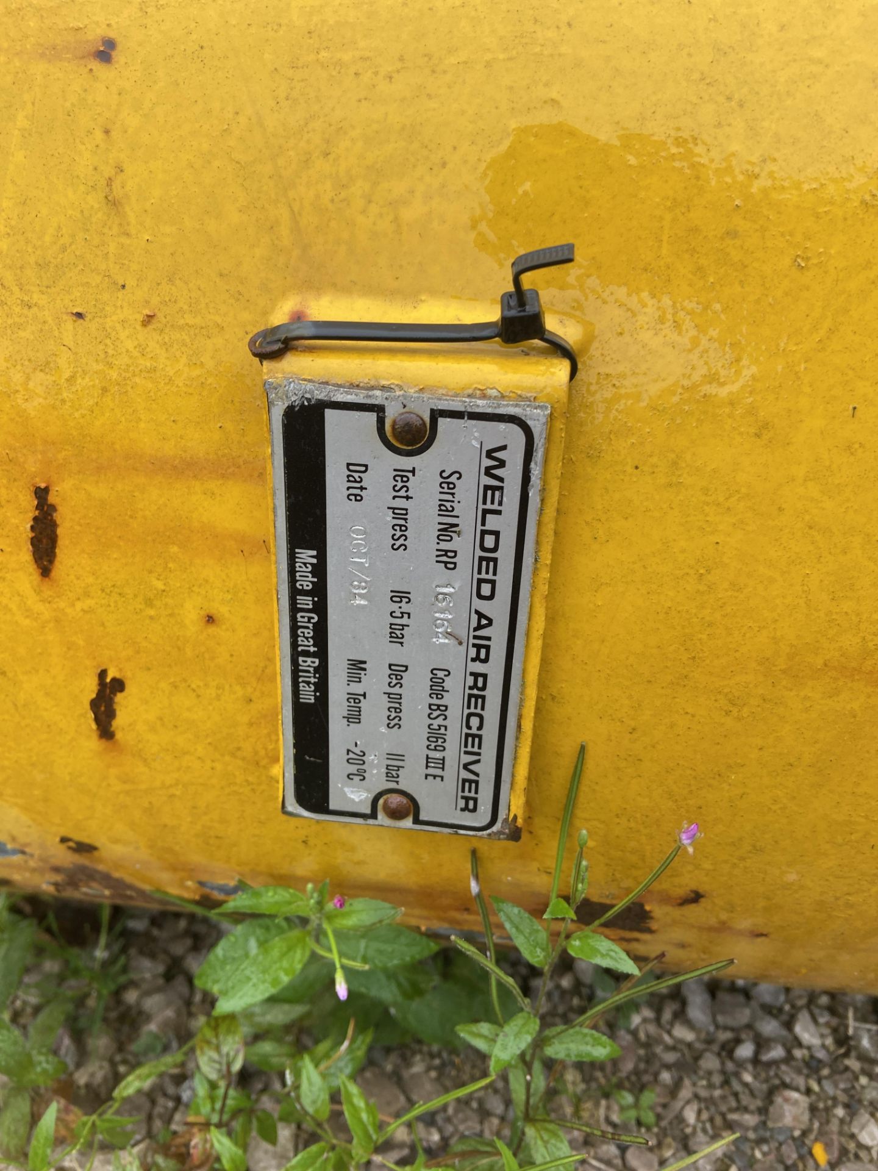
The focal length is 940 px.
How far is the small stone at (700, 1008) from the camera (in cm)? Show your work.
Edge pixels: (694, 979), (704, 1032)
True size ≈ 2.2 cm
Apparent size = √((704 - 694)² + (1032 - 979)²) = 54 px
Depth = focal length × true size / apparent size = 940 × 2.2 / 54 = 38.3 cm
